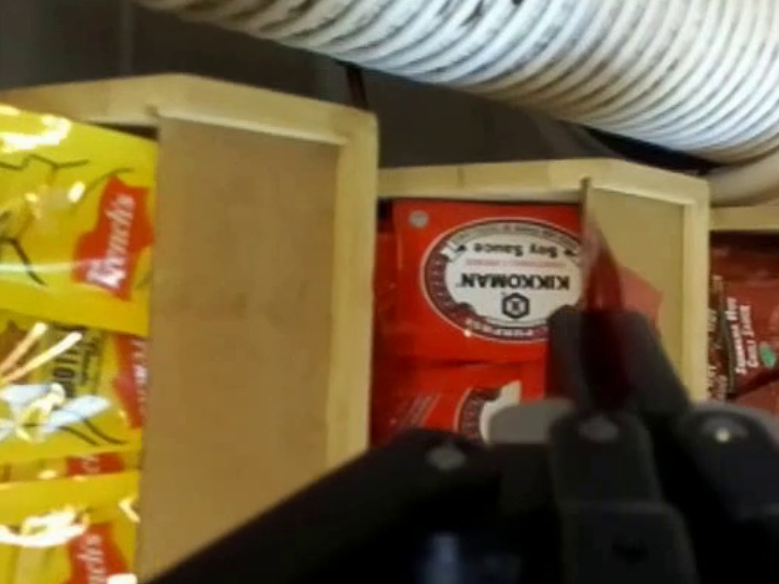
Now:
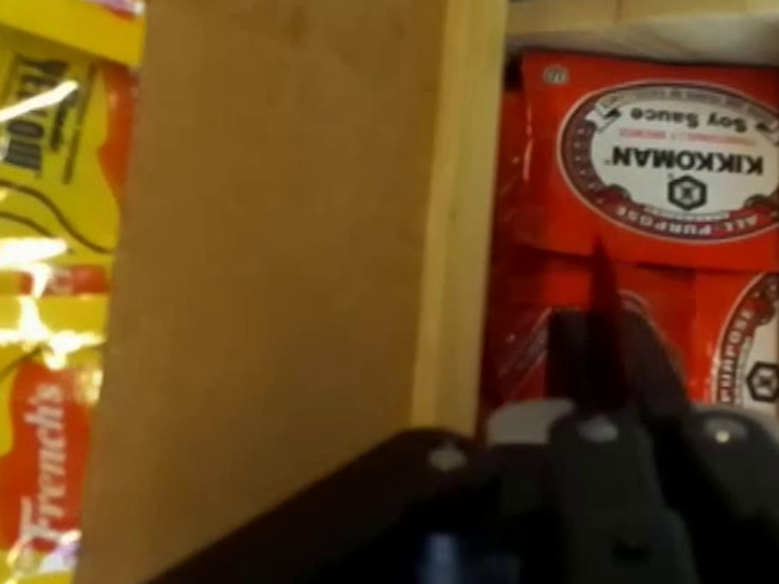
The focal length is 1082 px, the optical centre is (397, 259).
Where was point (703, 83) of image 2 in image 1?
[526, 218]
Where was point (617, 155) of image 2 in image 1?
[464, 280]
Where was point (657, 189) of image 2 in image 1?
[494, 304]
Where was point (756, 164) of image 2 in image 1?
[564, 281]
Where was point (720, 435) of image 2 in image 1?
on the gripper
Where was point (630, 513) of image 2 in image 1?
on the gripper
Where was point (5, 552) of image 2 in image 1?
out of view
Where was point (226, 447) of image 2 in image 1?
hidden
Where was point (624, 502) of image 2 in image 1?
on the gripper
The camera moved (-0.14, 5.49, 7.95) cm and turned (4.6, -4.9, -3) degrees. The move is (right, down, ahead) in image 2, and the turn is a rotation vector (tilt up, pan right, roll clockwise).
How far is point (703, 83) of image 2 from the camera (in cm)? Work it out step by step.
Same point in image 1: (526, 218)
Lens distortion: small
Corrected for the turn = (526, 218) rotated by (-4.6, 4.9, 3) degrees = (621, 314)
Shift in y = 314 − 83 = 231 px
Pixels from centre = 314 − 259 = 55 px
Depth = (focal length × move down − pixels from centre × move ahead) / shift = (1082 × 5.49 − 55 × 7.95) / 231 = (5940.18 − 437.25) / 231 = 5502.93 / 231 = 23.8 cm
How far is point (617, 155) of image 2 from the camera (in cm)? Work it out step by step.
Same point in image 1: (464, 280)
Lens distortion: small
Corrected for the turn = (464, 280) rotated by (-4.6, 4.9, 3) degrees = (555, 374)
Shift in y = 374 − 155 = 219 px
Pixels from centre = 374 − 259 = 115 px
Depth = (focal length × move down − pixels from centre × move ahead) / shift = (1082 × 5.49 − 115 × 7.95) / 219 = (5940.18 − 914.25) / 219 = 5025.93 / 219 = 22.9 cm
